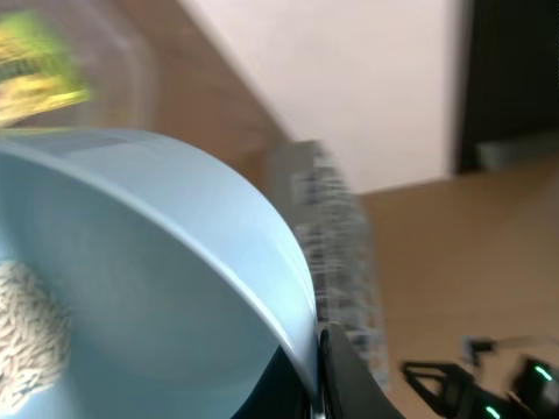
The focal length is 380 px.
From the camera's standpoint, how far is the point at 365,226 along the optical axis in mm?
1134

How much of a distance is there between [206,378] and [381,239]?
3.662 feet

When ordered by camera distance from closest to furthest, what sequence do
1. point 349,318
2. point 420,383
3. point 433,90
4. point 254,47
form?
point 420,383 → point 254,47 → point 433,90 → point 349,318

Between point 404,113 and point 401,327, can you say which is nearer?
point 404,113

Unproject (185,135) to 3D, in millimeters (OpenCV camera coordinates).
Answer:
(-112, -90, 473)

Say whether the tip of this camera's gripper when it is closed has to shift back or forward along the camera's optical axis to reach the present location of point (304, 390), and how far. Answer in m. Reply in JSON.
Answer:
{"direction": "back", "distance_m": 0.029}

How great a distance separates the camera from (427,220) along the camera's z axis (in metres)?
1.140

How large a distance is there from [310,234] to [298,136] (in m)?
0.349

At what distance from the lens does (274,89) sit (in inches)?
28.54

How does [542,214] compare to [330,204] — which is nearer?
[330,204]

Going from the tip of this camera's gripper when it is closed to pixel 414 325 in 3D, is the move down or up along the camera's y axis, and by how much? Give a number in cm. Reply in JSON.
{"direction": "down", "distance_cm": 30.5}

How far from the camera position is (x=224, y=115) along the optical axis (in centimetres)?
58.5

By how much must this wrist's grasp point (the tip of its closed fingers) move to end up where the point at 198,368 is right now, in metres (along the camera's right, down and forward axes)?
(-0.034, 0.017, 0.030)

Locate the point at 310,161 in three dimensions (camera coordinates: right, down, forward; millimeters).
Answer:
(56, -86, 670)

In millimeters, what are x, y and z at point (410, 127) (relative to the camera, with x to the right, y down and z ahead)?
(317, -199, 887)

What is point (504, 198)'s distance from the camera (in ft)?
3.498

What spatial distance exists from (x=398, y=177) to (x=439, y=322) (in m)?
0.448

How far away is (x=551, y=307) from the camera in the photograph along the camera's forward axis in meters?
0.941

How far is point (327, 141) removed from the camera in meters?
0.922

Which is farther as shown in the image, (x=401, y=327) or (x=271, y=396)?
(x=401, y=327)

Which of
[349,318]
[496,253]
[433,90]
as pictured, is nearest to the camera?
[433,90]

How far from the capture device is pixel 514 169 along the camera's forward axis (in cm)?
107.9

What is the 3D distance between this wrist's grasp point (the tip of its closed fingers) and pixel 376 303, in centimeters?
110.3

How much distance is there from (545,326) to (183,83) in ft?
3.452

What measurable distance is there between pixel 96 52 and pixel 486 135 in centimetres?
92.1

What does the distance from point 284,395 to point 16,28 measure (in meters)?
0.257

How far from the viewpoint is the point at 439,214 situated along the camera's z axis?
113.1 cm
